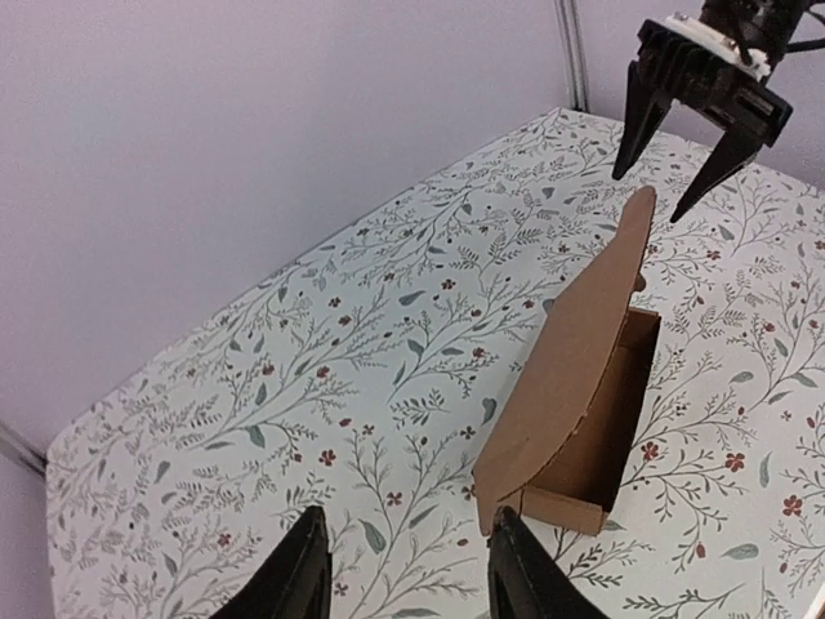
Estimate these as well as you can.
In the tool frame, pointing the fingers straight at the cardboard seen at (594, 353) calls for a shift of 9 cm right and 2 cm down.
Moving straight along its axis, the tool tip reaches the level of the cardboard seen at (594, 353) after 11 cm.
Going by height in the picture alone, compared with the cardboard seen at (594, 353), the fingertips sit lower.
